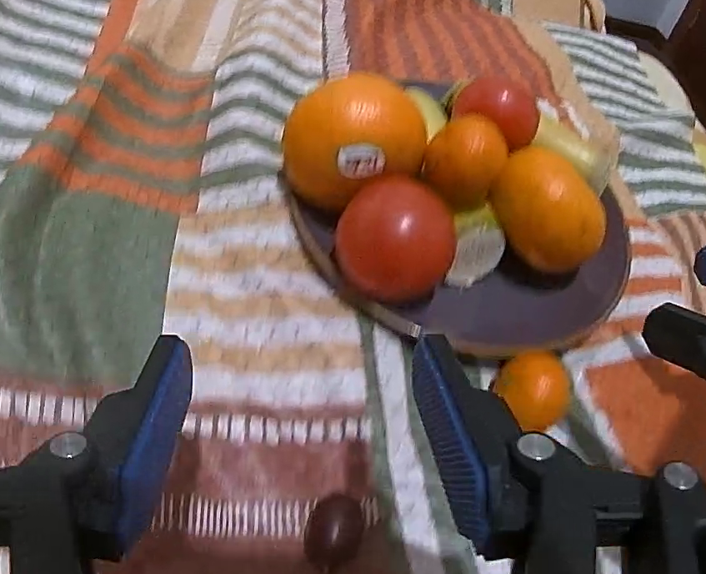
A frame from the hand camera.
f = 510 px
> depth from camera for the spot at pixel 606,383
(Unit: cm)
22.2 centimeters.
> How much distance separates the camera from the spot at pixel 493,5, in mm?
453 millimeters.
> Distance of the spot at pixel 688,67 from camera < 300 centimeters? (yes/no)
Yes.
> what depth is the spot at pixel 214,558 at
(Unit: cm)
15.1 centimeters.
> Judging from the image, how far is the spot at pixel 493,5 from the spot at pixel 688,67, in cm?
194.6 centimeters.
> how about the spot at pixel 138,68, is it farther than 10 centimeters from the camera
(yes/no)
Yes.
